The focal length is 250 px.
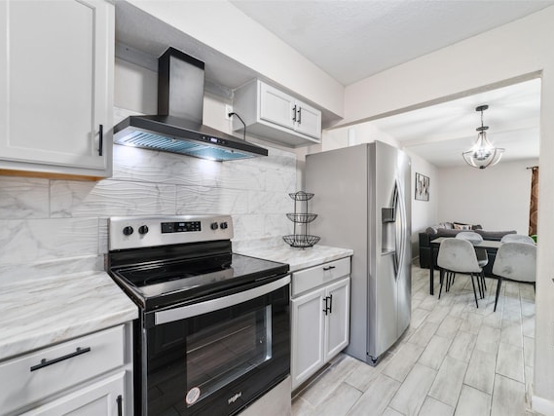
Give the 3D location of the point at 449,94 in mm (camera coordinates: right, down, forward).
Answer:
(1321, -866, 1937)

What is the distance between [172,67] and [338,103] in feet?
5.19

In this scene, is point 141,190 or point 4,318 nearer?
point 4,318

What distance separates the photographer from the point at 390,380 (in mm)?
1838

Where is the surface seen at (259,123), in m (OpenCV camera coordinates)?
(-0.13, -0.62, 1.84)

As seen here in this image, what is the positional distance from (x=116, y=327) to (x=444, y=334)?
2885mm

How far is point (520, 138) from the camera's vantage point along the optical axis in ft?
15.1

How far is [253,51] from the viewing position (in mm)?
1700

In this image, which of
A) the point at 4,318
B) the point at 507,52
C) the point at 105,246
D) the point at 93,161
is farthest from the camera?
the point at 507,52

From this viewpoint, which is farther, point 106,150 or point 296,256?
point 296,256

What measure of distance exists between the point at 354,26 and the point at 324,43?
0.25 metres

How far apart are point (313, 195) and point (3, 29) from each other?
2.06m

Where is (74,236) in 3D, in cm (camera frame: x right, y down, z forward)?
(-103, 14, 127)

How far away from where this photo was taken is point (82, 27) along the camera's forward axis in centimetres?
107

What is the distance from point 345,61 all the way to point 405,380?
256 centimetres

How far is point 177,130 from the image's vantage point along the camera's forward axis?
3.90 feet

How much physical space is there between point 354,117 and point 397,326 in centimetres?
200

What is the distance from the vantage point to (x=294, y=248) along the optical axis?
7.08ft

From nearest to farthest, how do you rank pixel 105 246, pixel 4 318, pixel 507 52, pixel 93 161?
pixel 4 318 < pixel 93 161 < pixel 105 246 < pixel 507 52

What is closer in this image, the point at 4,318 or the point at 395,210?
the point at 4,318

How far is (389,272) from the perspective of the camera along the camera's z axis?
83.9 inches

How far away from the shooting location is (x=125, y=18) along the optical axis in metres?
1.25

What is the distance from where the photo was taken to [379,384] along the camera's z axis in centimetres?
180
